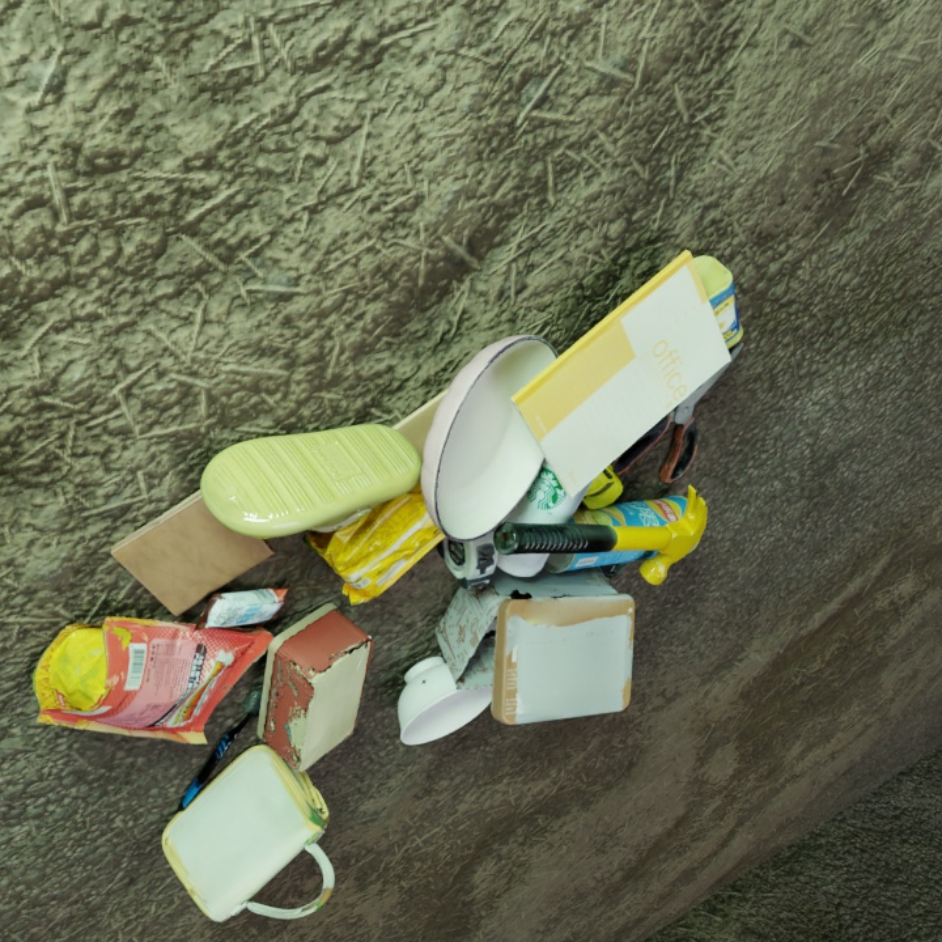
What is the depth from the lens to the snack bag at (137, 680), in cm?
106.0
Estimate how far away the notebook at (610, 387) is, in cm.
108.1
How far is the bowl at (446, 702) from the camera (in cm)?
136.3
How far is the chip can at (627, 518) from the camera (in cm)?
134.9
